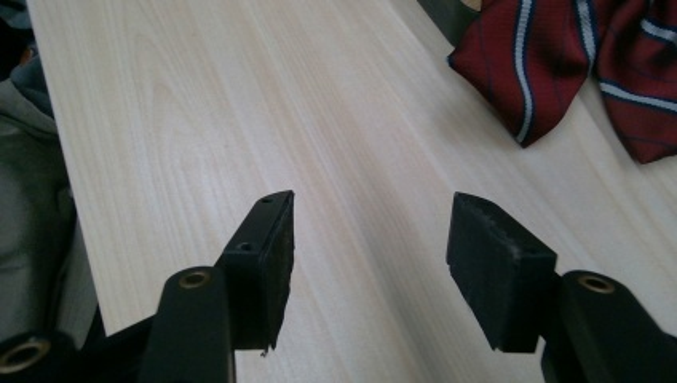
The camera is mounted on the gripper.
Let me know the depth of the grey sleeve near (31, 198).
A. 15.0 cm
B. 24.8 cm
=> B
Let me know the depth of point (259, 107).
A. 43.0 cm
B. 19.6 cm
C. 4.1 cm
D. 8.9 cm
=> B
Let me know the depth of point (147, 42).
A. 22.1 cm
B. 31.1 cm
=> A
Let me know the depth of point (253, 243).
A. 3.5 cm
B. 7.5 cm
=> B
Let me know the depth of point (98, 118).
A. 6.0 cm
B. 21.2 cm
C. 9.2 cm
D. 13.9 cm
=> B
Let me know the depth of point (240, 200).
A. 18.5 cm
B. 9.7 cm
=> A
